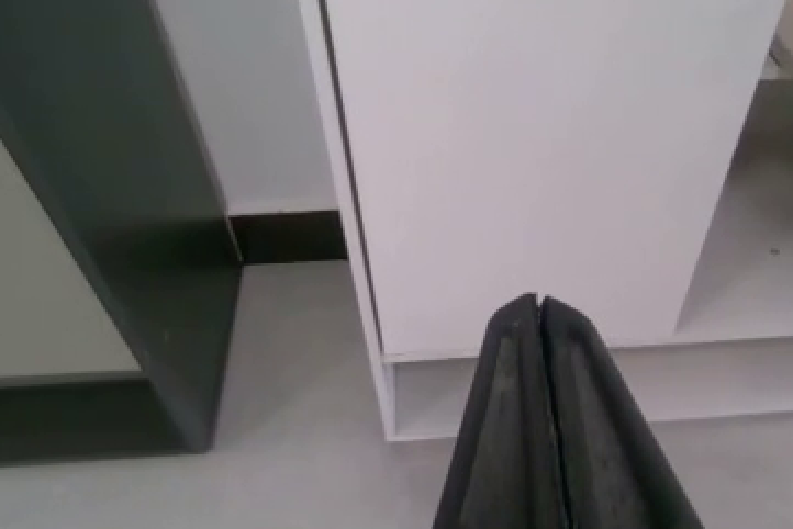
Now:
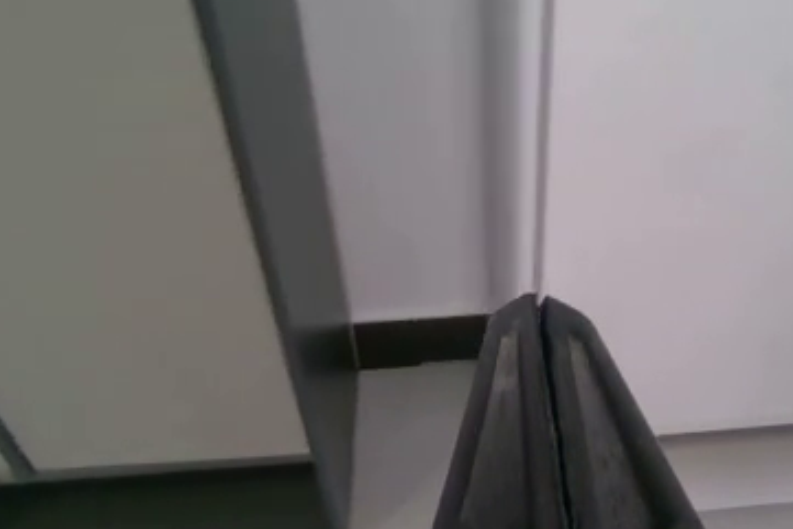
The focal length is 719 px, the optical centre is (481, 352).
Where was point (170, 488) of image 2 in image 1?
[19, 397]
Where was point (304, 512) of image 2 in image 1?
[153, 426]
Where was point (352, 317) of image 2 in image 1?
[227, 210]
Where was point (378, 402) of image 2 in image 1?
[258, 300]
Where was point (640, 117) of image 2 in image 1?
out of view
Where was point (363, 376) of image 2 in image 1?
[247, 271]
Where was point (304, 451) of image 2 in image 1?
[132, 367]
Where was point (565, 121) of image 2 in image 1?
[351, 0]
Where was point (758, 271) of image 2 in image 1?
[615, 182]
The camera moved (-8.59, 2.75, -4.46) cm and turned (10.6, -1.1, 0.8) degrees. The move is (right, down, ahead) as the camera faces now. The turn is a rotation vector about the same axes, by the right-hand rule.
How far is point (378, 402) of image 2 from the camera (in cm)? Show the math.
In image 1: (258, 300)
Lens distortion: small
With the camera's turn undone = (258, 300) rotated by (-10.6, 1.1, -0.8) degrees = (272, 436)
Parallax in x = 272 - 378 = -106 px
Pixels from centre = 272 - 481 = -209 px
Depth = (focal length * move right - pixels from centre * move ahead) / parallax = (719 * (-8.59) - (-209) * (-4.46)) / (-106) = (-6176.21 - 932.14) / (-106) = -7108.35 / (-106) = 67.1 cm
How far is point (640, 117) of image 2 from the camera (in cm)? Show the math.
In image 1: out of view, so can't triangulate
Estimated depth: about 33.9 cm
